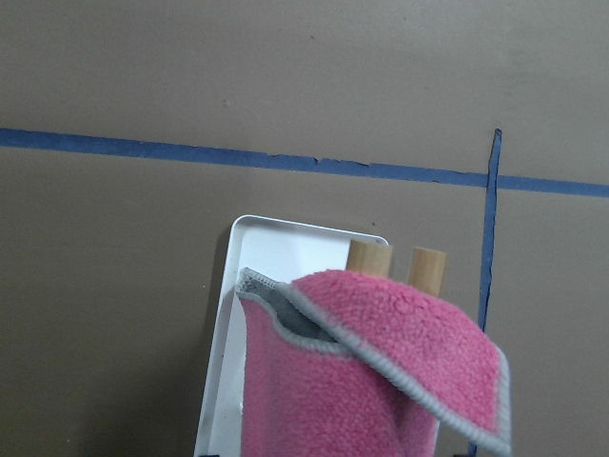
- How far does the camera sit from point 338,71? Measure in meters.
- Roughly 0.291 meters.
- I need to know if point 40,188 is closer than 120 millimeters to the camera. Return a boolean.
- False
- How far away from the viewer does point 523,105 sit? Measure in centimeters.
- It's about 33.0 centimeters away.
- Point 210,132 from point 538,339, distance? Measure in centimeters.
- Looks like 29.0 centimeters.
